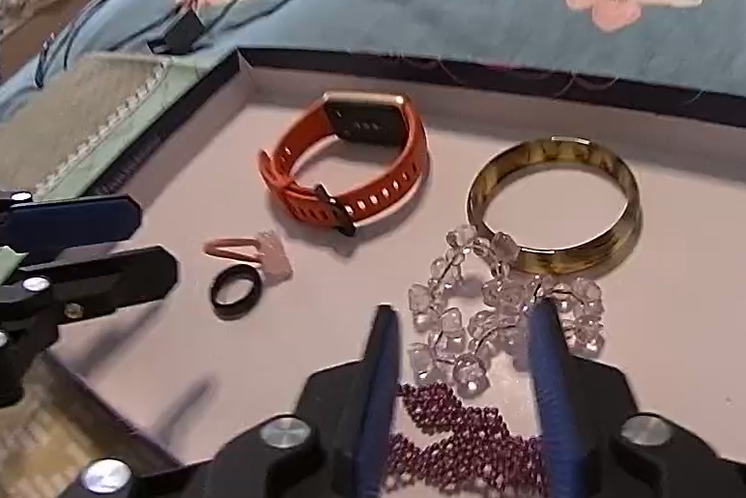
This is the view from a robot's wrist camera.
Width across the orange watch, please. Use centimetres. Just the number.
6.6
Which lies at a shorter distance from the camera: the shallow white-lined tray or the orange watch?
shallow white-lined tray
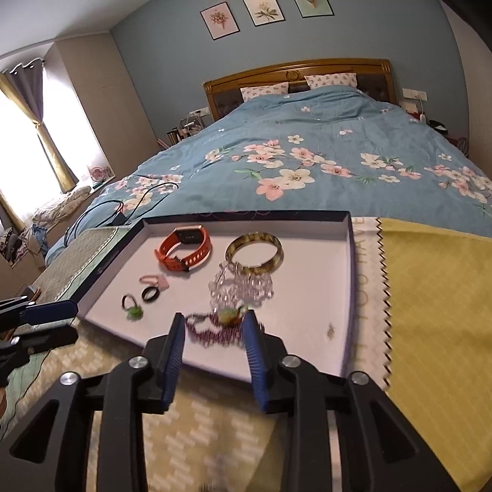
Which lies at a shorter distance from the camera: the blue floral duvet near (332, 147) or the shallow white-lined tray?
shallow white-lined tray
